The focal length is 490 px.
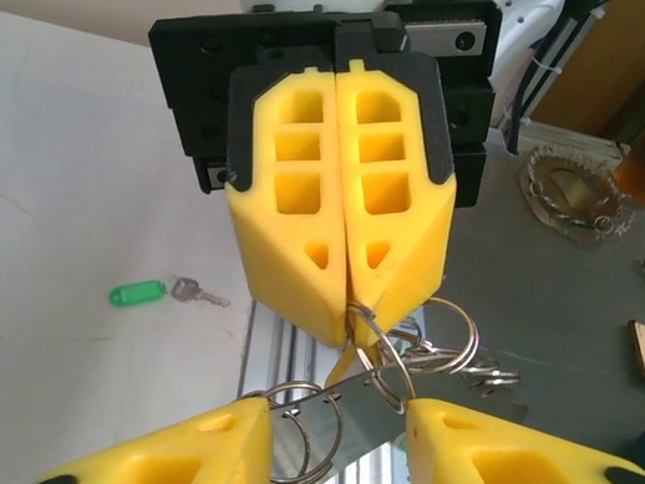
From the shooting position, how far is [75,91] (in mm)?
579

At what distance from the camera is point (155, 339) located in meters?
0.419

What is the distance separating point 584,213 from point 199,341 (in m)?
0.538

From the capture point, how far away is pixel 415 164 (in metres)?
0.107

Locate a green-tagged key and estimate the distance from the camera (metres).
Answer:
(138, 295), 0.435 metres

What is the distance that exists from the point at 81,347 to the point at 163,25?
341 millimetres

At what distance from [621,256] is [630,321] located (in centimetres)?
11.3

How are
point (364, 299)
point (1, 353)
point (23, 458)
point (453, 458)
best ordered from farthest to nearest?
point (1, 353), point (23, 458), point (364, 299), point (453, 458)

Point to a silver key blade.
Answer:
(356, 422)

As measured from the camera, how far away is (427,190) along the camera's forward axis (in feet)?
0.344

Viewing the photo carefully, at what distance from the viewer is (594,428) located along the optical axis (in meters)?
0.468

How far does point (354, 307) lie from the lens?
9.6 centimetres

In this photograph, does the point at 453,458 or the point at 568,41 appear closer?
the point at 453,458

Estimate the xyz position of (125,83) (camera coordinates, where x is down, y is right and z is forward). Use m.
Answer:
(-0.196, -0.245, 0.608)

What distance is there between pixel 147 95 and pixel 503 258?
1.566 ft

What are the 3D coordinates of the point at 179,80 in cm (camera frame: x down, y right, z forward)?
(-4.6, -4.1, 14.0)

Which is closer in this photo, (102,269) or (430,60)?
(430,60)

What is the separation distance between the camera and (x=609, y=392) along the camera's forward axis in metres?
0.498

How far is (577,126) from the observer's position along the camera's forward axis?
3.325ft
